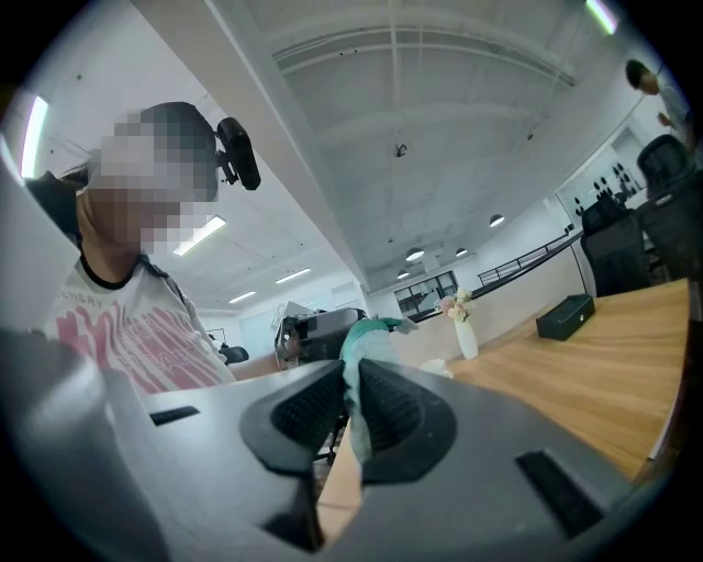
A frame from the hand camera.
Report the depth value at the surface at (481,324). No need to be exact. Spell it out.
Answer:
Sixty-eight centimetres
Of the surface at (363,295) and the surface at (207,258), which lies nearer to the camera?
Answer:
The surface at (207,258)
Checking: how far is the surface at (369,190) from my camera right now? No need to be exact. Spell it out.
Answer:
Three hundred twenty-one centimetres
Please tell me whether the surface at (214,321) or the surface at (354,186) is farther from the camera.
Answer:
The surface at (214,321)
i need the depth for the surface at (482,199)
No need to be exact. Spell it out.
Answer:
Four hundred twenty-three centimetres
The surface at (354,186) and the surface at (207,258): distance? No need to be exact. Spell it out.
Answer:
Three hundred eighty-six centimetres
